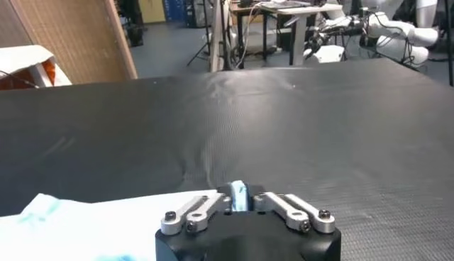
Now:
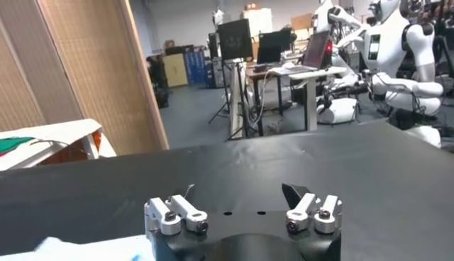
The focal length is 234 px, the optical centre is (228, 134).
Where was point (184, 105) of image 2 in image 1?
[161, 44]
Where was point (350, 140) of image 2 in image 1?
[348, 76]
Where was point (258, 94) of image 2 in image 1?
[242, 34]
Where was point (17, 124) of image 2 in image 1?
out of view
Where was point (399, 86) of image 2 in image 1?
[396, 30]
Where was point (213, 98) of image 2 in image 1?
[192, 38]
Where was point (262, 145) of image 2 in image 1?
[243, 78]
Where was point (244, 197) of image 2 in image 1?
[218, 135]
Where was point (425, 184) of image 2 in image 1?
[440, 126]
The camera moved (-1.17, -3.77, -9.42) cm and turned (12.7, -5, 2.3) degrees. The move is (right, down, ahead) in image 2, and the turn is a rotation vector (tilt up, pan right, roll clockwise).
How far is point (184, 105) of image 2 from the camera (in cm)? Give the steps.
In image 1: (161, 44)
Lens distortion: small
Corrected for the turn = (161, 44) rotated by (-12.7, 5, -2.3) degrees = (183, 103)
Shift in y = 103 - 105 = -2 px, too small to triangulate
Depth by eye ≈ 488.0 cm
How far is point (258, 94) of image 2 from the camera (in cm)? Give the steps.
In image 1: (242, 34)
Lens distortion: small
Corrected for the turn = (242, 34) rotated by (-12.7, 5, -2.3) degrees = (258, 90)
Shift in y = 90 - 94 = -4 px, too small to triangulate
Depth by eye ≈ 224.8 cm
